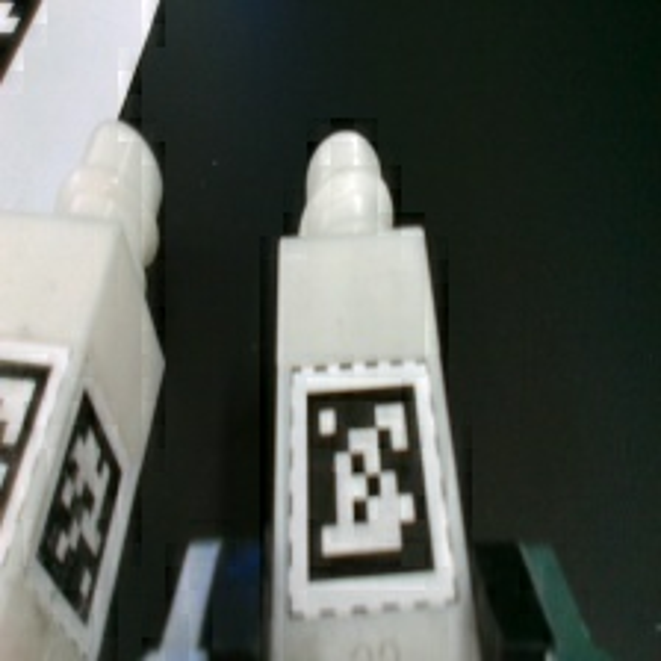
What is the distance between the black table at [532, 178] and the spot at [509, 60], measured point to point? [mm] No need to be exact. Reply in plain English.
Around 37 mm.
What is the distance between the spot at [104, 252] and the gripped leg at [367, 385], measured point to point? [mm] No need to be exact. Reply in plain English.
Around 59 mm.
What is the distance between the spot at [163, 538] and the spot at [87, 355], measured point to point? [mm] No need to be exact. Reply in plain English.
Around 31 mm.
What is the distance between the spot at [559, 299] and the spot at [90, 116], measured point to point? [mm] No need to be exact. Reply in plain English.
Around 158 mm.
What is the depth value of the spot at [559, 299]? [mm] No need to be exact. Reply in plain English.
It's roughly 131 mm from the lens.
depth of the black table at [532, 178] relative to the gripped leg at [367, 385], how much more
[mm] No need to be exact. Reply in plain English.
Close to 68 mm.
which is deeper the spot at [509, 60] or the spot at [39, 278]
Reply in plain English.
Probably the spot at [509, 60].
